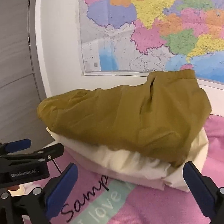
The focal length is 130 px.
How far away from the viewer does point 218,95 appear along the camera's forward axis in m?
0.25

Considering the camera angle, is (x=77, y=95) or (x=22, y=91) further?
(x=22, y=91)

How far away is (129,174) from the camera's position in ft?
0.65

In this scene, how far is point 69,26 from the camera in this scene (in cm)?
60.5

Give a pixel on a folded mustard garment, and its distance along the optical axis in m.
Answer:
[128,124], 0.205 m

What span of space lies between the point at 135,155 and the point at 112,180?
3.05 inches

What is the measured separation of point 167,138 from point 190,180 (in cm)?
9.3

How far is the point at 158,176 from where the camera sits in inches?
7.09

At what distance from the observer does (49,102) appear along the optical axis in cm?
38.0

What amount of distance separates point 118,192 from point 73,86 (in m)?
0.68

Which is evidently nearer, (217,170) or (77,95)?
(217,170)

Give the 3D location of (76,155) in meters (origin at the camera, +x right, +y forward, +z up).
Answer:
(-0.085, 0.291, -0.097)

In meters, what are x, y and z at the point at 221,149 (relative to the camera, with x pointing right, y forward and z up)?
(0.279, 0.250, -0.089)

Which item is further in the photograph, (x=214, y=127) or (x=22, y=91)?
(x=22, y=91)

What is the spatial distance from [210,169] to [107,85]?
0.47m

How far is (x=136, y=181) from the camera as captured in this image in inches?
8.24

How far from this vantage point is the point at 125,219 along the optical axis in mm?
160

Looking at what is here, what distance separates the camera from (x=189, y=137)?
16.1cm
